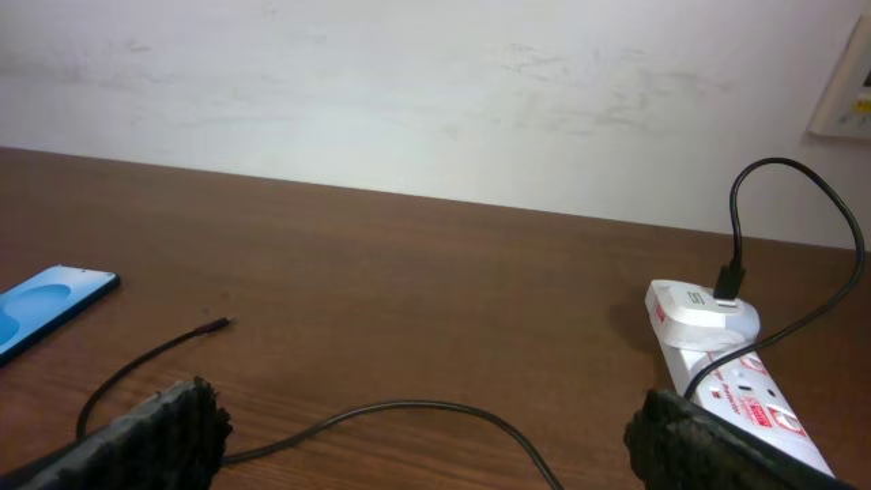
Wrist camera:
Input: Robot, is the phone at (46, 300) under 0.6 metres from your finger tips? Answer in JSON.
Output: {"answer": true}
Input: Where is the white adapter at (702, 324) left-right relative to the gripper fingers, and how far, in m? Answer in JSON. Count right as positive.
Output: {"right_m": 0.200}
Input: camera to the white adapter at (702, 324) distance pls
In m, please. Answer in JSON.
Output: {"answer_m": 0.325}
